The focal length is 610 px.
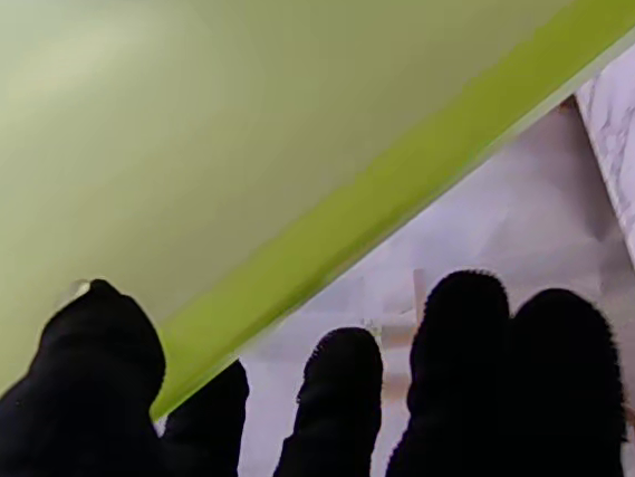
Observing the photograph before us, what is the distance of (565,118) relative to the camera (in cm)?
72.0

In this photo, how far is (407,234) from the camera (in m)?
0.69

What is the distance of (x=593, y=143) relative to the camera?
26.20 inches

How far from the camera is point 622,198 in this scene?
1.933ft

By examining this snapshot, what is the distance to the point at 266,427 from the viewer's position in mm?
583

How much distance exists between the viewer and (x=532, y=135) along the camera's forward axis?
709mm

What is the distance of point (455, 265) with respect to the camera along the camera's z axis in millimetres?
668
